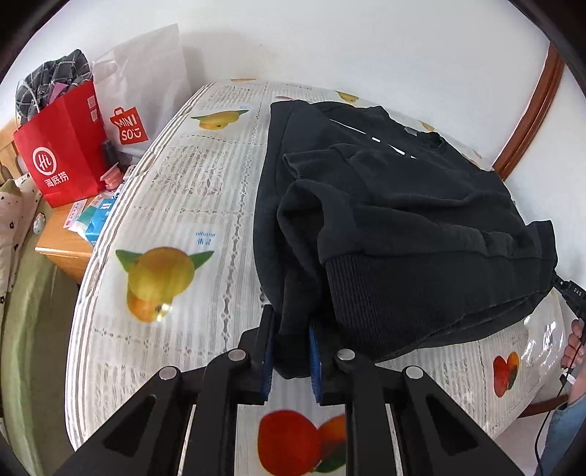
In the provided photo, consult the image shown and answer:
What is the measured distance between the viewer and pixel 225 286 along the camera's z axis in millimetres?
155

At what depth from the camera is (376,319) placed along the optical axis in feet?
0.308

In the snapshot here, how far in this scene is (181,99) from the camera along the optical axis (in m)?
0.367

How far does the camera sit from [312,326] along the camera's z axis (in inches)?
3.67

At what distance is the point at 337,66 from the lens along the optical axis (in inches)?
14.87

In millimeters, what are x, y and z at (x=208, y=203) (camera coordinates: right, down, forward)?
(-75, -46, 193)

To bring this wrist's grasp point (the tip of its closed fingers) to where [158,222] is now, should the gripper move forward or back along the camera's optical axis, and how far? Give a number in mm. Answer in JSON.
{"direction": "forward", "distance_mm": 43}

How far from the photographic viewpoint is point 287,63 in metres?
0.374

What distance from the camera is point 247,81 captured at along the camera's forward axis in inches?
14.94

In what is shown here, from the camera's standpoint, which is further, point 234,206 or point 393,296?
point 234,206

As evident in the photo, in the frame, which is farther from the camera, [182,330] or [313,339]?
[182,330]

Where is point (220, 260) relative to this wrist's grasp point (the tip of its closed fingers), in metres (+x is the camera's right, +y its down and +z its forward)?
(-0.052, -0.029, 0.035)

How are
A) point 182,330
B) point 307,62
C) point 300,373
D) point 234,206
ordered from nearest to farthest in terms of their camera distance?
point 300,373, point 182,330, point 234,206, point 307,62

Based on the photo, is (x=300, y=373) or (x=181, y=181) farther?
(x=181, y=181)

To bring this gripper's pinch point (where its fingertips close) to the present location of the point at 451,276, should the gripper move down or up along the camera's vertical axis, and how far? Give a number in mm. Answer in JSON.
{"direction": "up", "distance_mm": 21}

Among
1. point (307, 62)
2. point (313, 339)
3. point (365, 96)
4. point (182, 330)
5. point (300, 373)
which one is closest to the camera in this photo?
point (313, 339)

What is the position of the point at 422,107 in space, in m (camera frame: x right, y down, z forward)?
(0.363, -0.401, 0.435)

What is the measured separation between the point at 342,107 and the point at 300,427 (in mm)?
423

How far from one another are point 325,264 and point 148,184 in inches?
8.03

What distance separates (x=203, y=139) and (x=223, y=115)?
0.220 ft

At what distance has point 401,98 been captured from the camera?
427mm

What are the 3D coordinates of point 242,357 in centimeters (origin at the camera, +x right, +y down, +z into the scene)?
(-1.6, 3.6, 7.2)

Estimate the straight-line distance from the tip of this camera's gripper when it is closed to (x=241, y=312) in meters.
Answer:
0.037

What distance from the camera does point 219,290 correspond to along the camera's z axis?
153 millimetres

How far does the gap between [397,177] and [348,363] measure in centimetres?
20.7

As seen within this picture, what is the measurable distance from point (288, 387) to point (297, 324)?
0.060m

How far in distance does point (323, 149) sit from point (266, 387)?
20.0 cm
